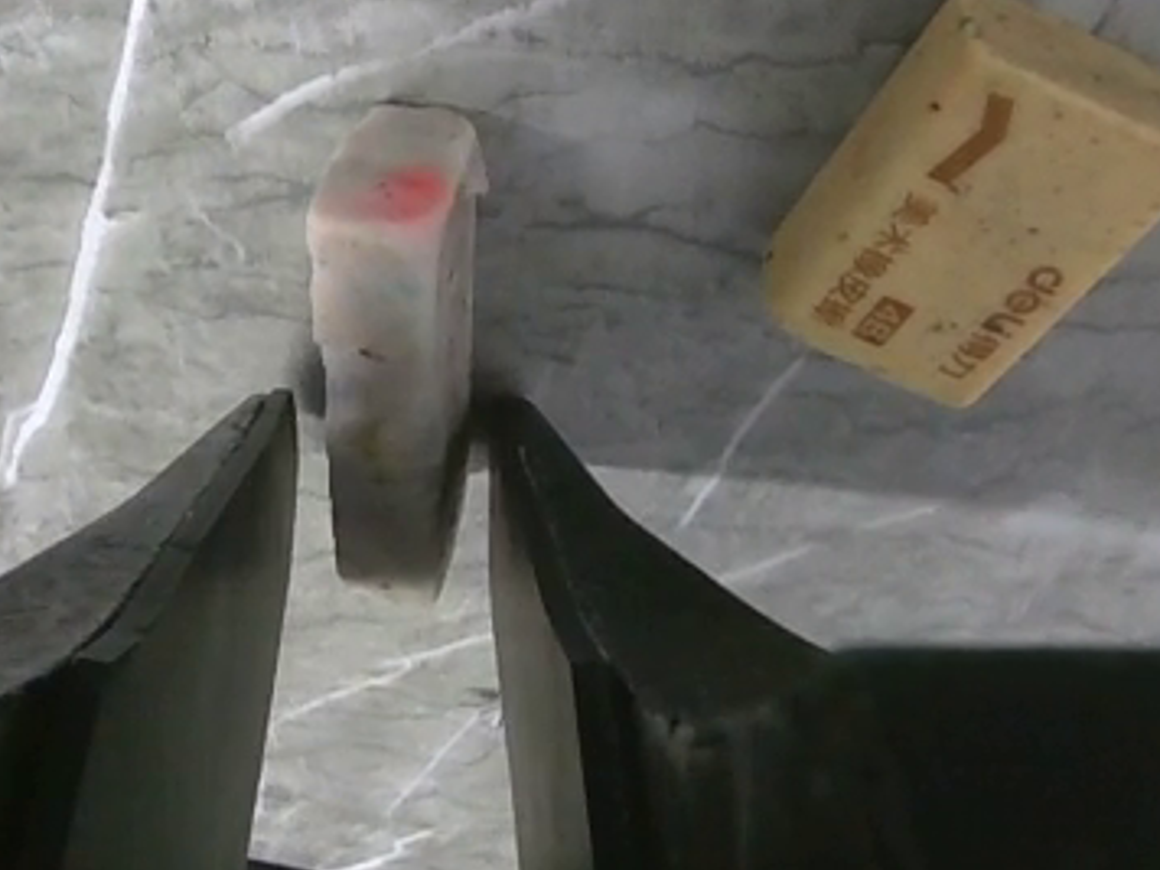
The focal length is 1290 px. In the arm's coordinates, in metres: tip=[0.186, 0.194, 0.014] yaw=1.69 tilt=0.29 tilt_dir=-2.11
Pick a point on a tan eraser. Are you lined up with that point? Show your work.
Tan eraser: at (988, 190)
Spot straight below the gripper: (386, 428)
Error right in the image ≈ 0.053 m
Error up in the image ≈ 0.048 m
Image right, in the arm's axes = (cos(yaw), sin(yaw)) = (cos(1.69), sin(1.69)) = (-0.119, 0.993)
Image up, in the arm's axes = (-sin(yaw), cos(yaw)) = (-0.993, -0.119)
Move = error right × image right + error up × image up = 0.053 × (-0.119, 0.993) + 0.048 × (-0.993, -0.119) = (-0.054, 0.047) m
New position = tip + move = (0.186, 0.194) + (-0.054, 0.047) = (0.132, 0.241) m
Distance to move = √((-0.054)² + 0.047²) = 0.072 m
Lined up (within 0.02 m)? 0.072 ≥ 0.02, so no
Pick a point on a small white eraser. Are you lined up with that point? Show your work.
Small white eraser: at (395, 311)
Spot straight below the gripper: (386, 428)
Error right in the image ≈ 0.006 m
Error up in the image ≈ 0.035 m
Image right, in the arm's axes = (cos(yaw), sin(yaw)) = (cos(1.69), sin(1.69)) = (-0.119, 0.993)
Image up, in the arm's axes = (-sin(yaw), cos(yaw)) = (-0.993, -0.119)
Move = error right × image right + error up × image up = 0.006 × (-0.119, 0.993) + 0.035 × (-0.993, -0.119) = (-0.035, 0.002) m
New position = tip + move = (0.186, 0.194) + (-0.035, 0.002) = (0.151, 0.196) m
Distance to move = √((-0.035)² + 0.002²) = 0.035 m
Lined up (within 0.02 m)? 0.035 ≥ 0.02, so no
